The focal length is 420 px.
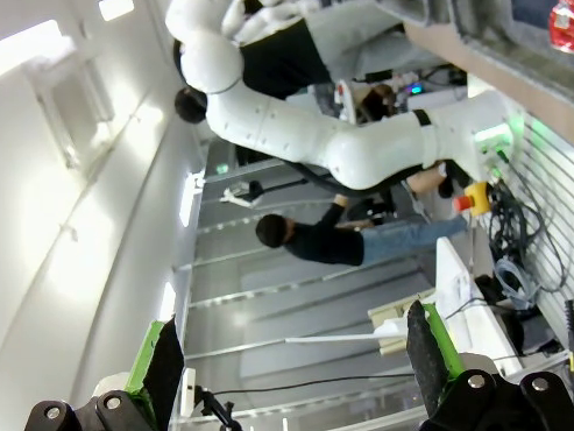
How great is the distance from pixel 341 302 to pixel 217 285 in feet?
4.00

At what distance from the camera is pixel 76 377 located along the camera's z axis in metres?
2.12

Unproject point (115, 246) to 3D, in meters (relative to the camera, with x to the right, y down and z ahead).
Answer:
(-1.275, 0.233, 2.997)

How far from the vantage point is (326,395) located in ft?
10.44

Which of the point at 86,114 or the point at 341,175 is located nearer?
the point at 341,175

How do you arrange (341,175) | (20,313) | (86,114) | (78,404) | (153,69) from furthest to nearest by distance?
(153,69), (86,114), (78,404), (20,313), (341,175)

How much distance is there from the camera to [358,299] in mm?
3862

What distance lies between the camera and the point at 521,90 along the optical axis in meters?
0.50

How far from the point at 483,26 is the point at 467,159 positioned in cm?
41.7

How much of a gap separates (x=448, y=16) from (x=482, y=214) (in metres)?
0.64

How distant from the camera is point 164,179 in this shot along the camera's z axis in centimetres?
426.4

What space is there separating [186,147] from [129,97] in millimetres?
1416

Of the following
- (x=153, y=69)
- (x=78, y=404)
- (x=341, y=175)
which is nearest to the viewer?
(x=341, y=175)

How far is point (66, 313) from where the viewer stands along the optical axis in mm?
2226

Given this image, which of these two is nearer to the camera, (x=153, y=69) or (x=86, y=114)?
(x=86, y=114)

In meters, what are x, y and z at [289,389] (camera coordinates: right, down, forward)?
(0.023, 1.397, 3.226)

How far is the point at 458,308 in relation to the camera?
104.3cm

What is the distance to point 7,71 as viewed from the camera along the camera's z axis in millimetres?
2082

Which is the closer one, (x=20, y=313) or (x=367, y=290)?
(x=20, y=313)

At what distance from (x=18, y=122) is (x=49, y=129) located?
0.31m

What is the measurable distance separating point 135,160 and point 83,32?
4.134ft

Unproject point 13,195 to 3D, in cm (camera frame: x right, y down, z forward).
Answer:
(-151.0, -11.0, 201.2)

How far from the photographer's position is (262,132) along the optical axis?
0.84 metres
